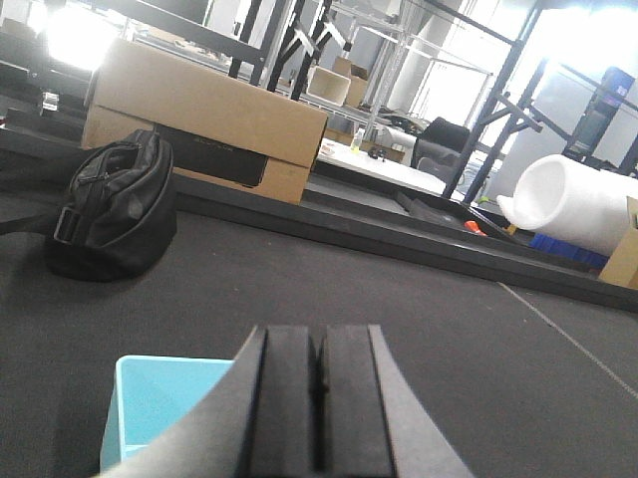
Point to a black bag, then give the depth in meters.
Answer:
(110, 214), 0.684 meters

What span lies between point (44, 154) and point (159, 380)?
28.07 inches

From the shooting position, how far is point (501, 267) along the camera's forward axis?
143.5 cm

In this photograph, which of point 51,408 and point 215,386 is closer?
point 215,386

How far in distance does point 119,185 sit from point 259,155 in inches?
16.40

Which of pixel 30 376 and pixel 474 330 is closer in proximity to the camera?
pixel 30 376

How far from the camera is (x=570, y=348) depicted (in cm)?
117.9

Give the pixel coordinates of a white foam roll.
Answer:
(573, 203)

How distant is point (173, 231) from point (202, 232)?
143 mm

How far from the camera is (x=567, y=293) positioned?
5.105ft

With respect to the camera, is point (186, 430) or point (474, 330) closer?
point (186, 430)

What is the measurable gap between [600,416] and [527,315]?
1.327 ft

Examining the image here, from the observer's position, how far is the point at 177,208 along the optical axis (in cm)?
105.0

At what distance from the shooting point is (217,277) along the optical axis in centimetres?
85.8

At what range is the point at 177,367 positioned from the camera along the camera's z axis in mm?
487

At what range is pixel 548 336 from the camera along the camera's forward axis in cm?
119.8

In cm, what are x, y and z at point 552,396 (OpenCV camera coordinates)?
(45.0, 33.0, 91.4)

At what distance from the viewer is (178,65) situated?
3.327 ft

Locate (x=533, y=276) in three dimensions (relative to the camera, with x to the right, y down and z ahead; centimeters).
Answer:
(67.7, 17.6, 148.9)
